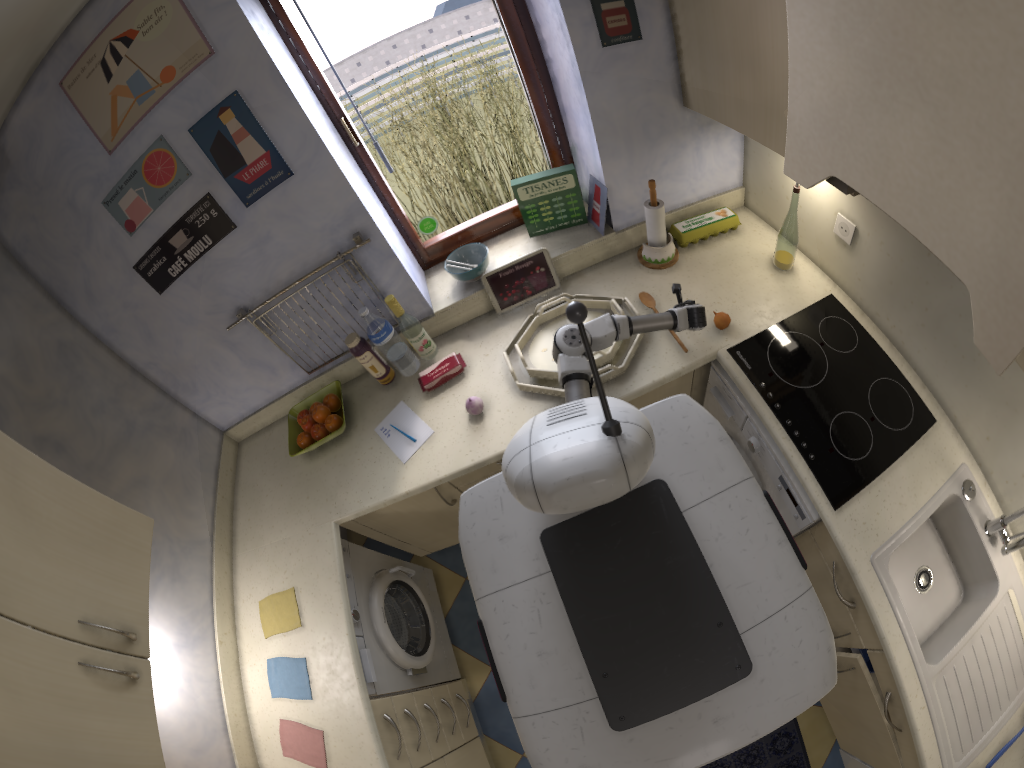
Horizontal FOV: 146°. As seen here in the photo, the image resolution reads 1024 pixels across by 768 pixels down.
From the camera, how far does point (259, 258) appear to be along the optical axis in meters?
1.07

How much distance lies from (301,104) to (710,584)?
132.8 centimetres

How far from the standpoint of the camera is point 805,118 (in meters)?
0.50

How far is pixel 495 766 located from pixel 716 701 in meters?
1.73

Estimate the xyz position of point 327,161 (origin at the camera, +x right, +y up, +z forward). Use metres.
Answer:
(-0.518, 0.625, 0.929)

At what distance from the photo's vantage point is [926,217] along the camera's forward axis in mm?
353

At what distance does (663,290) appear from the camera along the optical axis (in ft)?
4.36

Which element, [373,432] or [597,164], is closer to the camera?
[597,164]

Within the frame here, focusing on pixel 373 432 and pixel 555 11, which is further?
pixel 373 432

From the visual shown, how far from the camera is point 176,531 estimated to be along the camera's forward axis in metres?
1.07

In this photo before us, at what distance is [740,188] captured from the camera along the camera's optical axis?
4.509 feet

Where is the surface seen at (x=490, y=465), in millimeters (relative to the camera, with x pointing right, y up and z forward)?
(-70, -267, 1299)

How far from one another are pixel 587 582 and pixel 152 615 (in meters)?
1.42

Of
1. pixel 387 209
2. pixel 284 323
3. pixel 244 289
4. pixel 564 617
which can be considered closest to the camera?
pixel 564 617

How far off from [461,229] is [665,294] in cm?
83.2

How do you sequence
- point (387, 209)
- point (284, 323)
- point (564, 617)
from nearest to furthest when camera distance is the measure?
point (564, 617) → point (284, 323) → point (387, 209)

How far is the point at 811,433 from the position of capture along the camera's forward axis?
0.90m

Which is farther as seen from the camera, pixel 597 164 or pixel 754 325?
pixel 597 164

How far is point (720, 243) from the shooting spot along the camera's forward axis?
137.0cm

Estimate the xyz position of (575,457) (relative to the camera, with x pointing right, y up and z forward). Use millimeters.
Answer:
(59, -68, 366)

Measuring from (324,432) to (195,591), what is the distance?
833mm

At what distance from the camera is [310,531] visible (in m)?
1.24

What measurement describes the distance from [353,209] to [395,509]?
1.02 m
